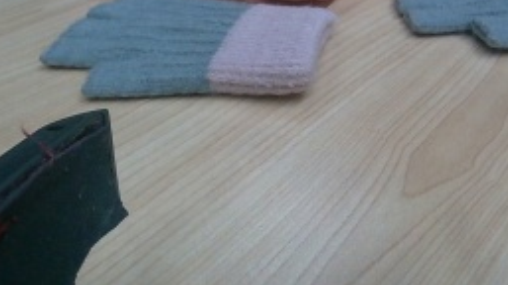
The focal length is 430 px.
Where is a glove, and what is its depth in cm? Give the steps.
Position in the image: (163, 44)
Opposite edges: (50, 45), (324, 40)
Span in pixels = √((324 − 50)² + (45 − 40)²) = 274 px
Physical span ≈ 15.7 cm
Depth = focal length × physical span / span in pixels = 430 × 15.7 / 274 = 24.6 cm
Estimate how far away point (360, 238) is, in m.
0.15
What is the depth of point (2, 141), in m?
0.19
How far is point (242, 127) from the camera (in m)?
0.20
